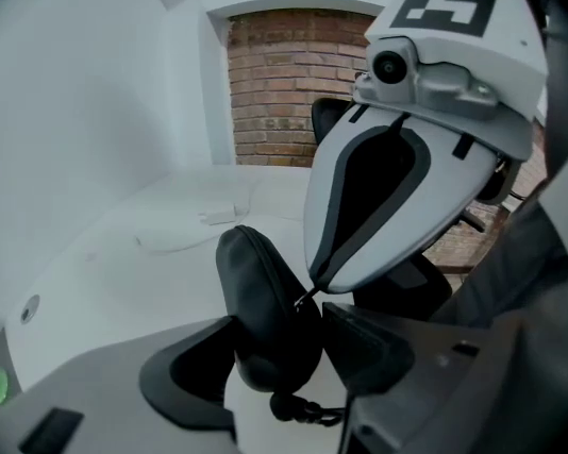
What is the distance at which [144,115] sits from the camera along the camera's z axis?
1.197 ft

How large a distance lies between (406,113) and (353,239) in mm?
80

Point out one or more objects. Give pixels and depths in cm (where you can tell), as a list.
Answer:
- black glasses case [257, 286]
- red brick wall [282, 84]: 55.4 cm

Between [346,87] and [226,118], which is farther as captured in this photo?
[226,118]

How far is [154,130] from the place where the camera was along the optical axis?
0.428 meters

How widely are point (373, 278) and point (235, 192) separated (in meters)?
0.385

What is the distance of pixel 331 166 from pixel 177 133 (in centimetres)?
73.4

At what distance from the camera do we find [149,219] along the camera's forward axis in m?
0.297

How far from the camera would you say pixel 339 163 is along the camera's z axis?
9.4cm

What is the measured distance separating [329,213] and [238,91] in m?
0.819

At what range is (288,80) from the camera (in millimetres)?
541

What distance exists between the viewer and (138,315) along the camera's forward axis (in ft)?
0.442

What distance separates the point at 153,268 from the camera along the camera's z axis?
0.194 m

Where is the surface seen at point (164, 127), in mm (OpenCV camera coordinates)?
(-459, -393, 467)

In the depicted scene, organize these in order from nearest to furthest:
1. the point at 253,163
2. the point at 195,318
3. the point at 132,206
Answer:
the point at 195,318, the point at 132,206, the point at 253,163

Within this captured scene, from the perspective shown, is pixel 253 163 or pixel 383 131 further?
pixel 253 163

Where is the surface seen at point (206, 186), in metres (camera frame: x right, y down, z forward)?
(-0.226, -0.120, 0.433)

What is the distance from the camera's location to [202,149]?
1.879ft
